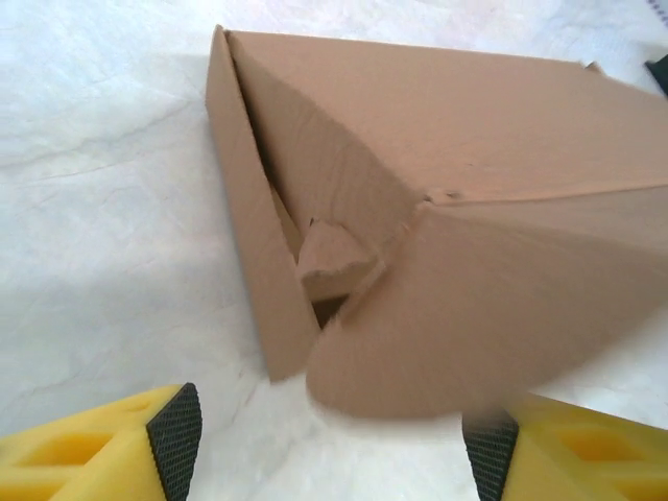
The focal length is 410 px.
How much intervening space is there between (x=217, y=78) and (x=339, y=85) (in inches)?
3.17

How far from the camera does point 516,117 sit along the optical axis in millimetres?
152

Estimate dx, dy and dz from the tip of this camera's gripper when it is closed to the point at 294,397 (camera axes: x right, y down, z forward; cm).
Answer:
(-1.6, 3.1, 9.3)

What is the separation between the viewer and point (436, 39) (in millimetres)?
352

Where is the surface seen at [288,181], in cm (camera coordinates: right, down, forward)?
(-1.4, -2.6, 15.0)

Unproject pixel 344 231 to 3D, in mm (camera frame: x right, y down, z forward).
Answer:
(5, -6, 116)

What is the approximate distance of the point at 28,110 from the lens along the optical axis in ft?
0.67

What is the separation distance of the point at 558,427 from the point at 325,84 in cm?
12.8

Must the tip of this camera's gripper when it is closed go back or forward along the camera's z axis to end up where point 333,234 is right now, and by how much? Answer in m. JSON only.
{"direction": "forward", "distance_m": 0.026}

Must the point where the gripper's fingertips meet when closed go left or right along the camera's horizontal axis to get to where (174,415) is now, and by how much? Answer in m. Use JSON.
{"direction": "left", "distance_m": 0.031}

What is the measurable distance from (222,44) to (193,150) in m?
0.06

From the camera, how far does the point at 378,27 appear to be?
33.2cm

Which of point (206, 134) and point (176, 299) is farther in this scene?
point (206, 134)

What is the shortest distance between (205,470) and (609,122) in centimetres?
22.4

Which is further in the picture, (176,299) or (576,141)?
(176,299)

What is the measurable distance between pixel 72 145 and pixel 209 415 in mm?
149

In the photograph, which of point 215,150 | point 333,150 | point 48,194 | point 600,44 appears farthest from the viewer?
point 600,44

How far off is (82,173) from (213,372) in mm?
116

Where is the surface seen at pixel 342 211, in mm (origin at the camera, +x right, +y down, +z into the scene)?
(4, -11, 117)

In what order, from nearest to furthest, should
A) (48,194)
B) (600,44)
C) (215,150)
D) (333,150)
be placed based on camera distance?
(333,150) < (48,194) < (215,150) < (600,44)

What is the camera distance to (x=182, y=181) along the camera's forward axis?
21.5 cm

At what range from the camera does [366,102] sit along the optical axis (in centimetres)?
13.7

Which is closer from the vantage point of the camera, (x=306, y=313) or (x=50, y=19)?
(x=306, y=313)

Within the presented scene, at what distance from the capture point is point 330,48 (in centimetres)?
19.8

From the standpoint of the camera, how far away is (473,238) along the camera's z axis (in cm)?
7.8

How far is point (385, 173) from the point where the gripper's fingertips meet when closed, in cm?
5.6

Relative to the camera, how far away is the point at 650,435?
0.212 feet
